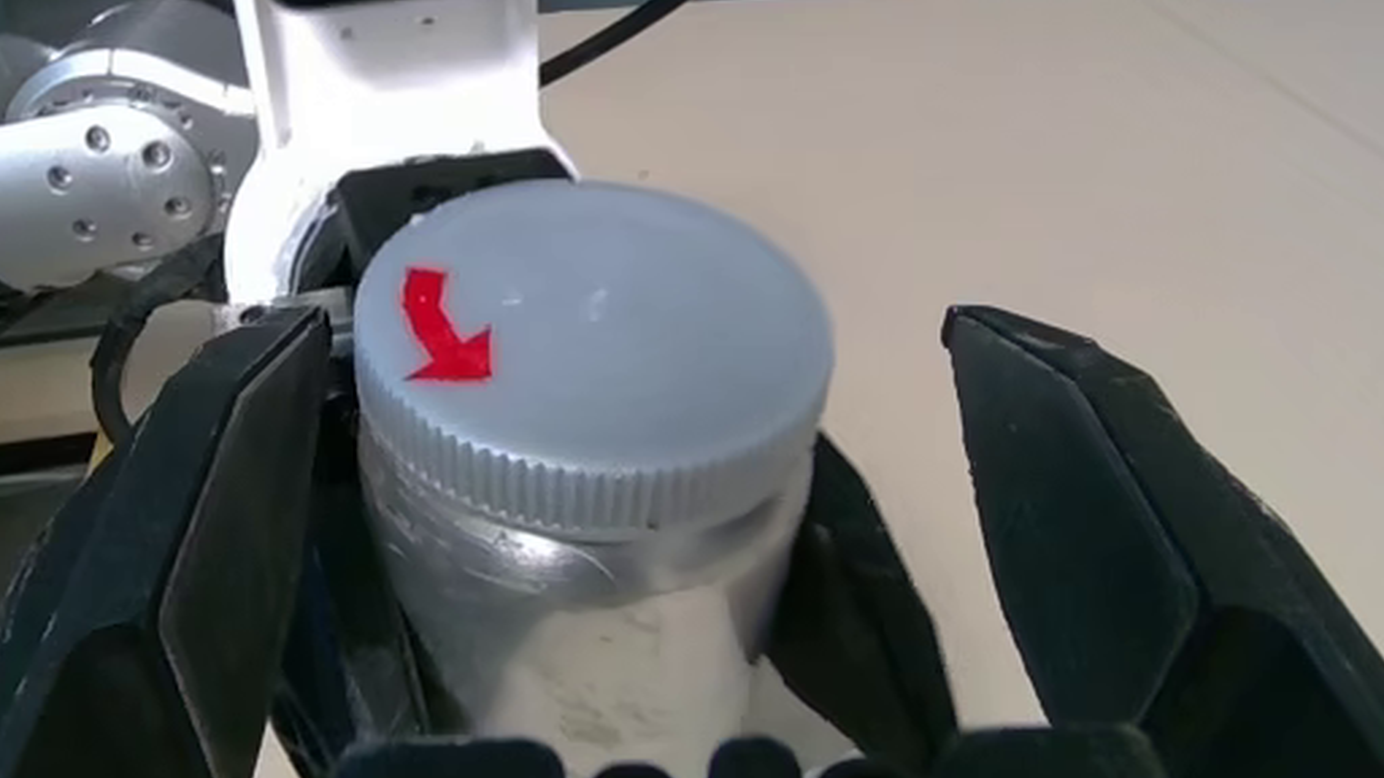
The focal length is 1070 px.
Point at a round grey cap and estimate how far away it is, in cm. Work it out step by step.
Position in the image: (596, 363)
Edges: (354, 336), (828, 384)
Apparent size = √((828 − 354)² + (384 − 336)²) = 476 px
Physical size ≈ 5.0 cm
Distance from the camera = focal length × physical size ÷ apparent size = 1070 × 5.0 ÷ 476 = 11.2 cm
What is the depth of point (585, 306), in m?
0.118
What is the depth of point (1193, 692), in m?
0.079
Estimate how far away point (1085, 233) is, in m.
0.472
